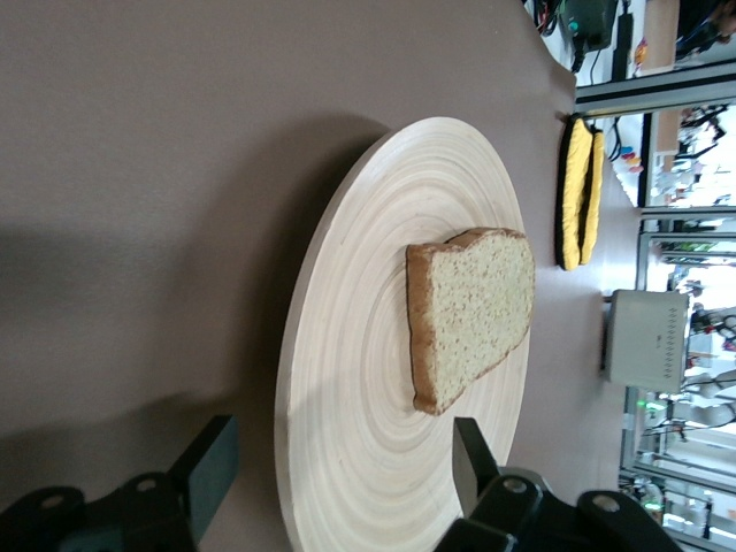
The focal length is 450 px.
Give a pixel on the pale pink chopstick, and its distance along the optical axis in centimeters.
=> No pale pink chopstick in view.
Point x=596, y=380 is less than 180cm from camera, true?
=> Yes.
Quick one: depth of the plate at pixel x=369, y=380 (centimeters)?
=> 26.7
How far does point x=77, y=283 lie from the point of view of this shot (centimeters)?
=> 14.8
